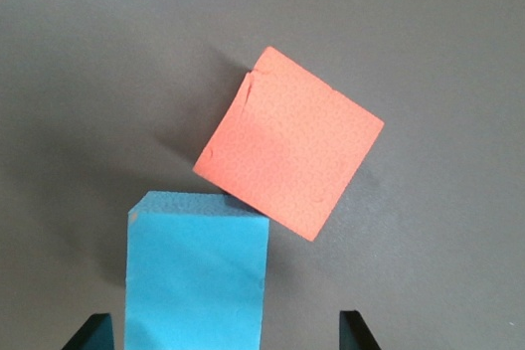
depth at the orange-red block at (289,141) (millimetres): 158
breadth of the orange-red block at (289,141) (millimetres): 59
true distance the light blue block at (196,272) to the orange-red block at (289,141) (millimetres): 67
